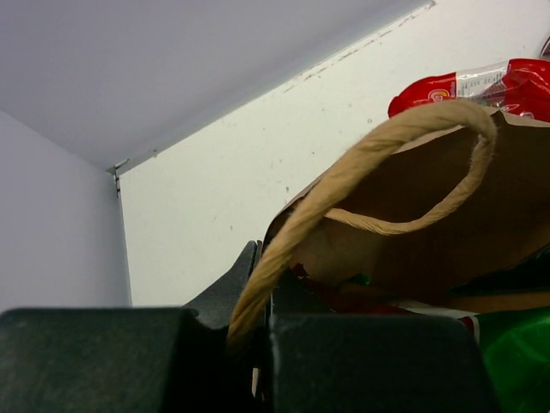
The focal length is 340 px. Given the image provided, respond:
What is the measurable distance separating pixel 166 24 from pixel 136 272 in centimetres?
39.8

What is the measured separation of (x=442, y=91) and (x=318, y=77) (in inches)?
10.37

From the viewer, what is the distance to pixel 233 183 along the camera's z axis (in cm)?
56.2

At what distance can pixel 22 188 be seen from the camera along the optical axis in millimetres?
505

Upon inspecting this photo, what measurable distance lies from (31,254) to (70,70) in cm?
28.2

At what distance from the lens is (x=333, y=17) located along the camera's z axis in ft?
1.869

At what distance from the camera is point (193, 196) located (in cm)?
58.2

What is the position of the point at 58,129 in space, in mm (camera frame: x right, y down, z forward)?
(-396, -142, 589)

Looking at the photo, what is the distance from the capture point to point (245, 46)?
56.6 centimetres

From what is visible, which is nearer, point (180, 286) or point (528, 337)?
point (528, 337)

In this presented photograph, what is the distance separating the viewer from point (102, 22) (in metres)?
0.469

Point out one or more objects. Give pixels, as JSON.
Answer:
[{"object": "twisted handle", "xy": [369, 163]}]

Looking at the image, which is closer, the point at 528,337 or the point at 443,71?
the point at 528,337

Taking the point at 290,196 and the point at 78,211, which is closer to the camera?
the point at 290,196

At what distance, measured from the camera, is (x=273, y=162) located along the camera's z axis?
548 millimetres

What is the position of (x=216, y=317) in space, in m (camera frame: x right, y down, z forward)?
(-0.014, 0.023, 0.071)

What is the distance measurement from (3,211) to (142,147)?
273mm

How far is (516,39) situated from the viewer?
47.4 cm
